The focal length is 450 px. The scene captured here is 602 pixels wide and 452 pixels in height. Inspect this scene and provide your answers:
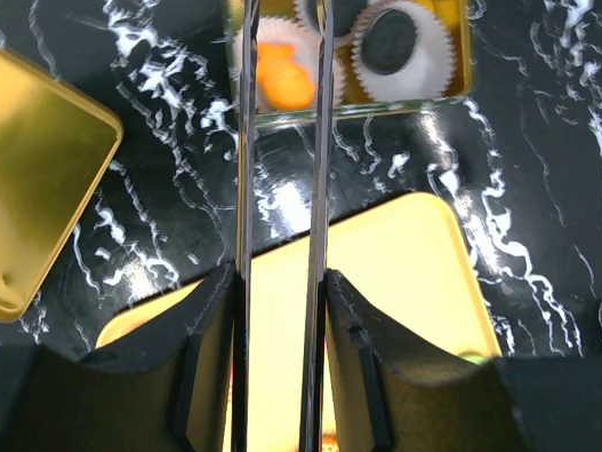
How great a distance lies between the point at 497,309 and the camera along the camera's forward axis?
0.400m

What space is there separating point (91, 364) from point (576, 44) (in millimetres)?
453

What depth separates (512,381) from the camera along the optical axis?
3.6 cm

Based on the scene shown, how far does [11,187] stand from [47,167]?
3.0cm

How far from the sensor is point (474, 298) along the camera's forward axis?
1.261ft

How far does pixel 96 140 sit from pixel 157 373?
311 mm

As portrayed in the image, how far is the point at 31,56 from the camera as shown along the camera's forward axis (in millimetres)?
317

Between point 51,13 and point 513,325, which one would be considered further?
point 513,325

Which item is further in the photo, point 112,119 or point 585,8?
point 585,8

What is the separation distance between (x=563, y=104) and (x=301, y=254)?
0.263 m

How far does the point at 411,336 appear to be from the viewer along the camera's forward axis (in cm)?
9.1

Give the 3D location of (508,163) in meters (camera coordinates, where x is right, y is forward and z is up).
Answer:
(0.179, 0.387, 0.054)

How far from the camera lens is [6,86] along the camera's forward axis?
0.315 meters

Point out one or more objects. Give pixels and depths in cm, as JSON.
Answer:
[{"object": "lid", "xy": [0, 173], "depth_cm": 32.0}]

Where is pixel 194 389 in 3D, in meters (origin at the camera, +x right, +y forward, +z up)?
(-0.019, 0.081, -0.030)

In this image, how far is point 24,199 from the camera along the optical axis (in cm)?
32.5

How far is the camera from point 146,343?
0.082 metres

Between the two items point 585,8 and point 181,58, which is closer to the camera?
point 181,58
